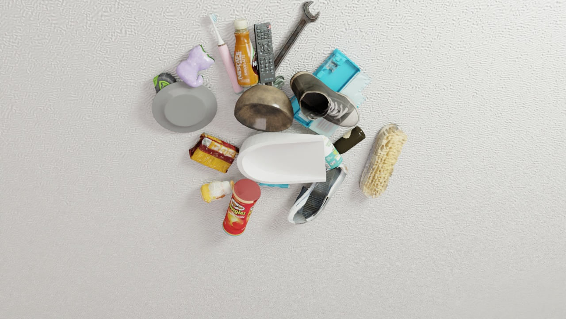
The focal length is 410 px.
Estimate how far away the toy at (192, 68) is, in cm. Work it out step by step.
Opposite edges: (207, 52), (183, 81)
Actual size across the view ≈ 9.7 cm
Size in pixels = √((207 − 183)² + (81 − 52)²) = 38 px
Distance from the camera = focal length × actual size / size in pixels = 410 × 9.7 / 38 = 104.7 cm
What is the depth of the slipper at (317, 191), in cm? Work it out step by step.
Opposite edges: (341, 164), (299, 224)
Actual size across the view ≈ 24.2 cm
Size in pixels = √((341 − 299)² + (224 − 164)²) = 73 px
Distance from the camera = focal length × actual size / size in pixels = 410 × 24.2 / 73 = 135.9 cm
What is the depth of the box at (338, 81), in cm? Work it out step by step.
Opposite edges: (356, 64), (301, 125)
Actual size across the view ≈ 23.4 cm
Size in pixels = √((356 − 301)² + (125 − 64)²) = 82 px
Distance from the camera = focal length × actual size / size in pixels = 410 × 23.4 / 82 = 117.0 cm
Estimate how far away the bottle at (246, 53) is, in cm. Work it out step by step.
Opposite edges: (239, 19), (248, 87)
Actual size across the view ≈ 17.8 cm
Size in pixels = √((248 − 239)² + (87 − 19)²) = 69 px
Distance from the camera = focal length × actual size / size in pixels = 410 × 17.8 / 69 = 105.8 cm
